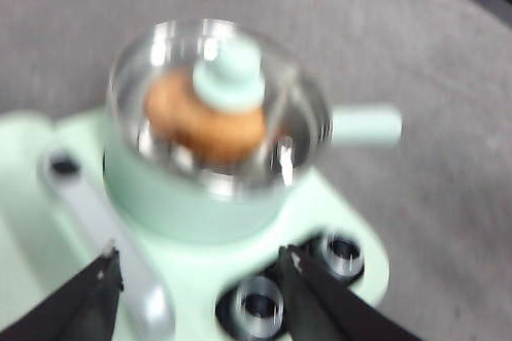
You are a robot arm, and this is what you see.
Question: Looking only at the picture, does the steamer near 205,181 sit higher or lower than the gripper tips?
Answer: Higher.

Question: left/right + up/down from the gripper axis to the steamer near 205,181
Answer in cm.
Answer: Right 0.1 centimeters and down 4.4 centimeters.

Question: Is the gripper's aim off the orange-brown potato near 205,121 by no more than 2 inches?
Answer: Yep.

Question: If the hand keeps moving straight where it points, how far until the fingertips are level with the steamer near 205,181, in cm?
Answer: Around 14.8 centimeters.

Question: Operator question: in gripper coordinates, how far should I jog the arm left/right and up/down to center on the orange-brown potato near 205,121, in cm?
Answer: Right 0.2 centimeters and down 2.4 centimeters.

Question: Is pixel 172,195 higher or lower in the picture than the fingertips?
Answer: Higher.

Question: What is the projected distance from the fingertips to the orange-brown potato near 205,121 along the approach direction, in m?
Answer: Around 0.205 meters.

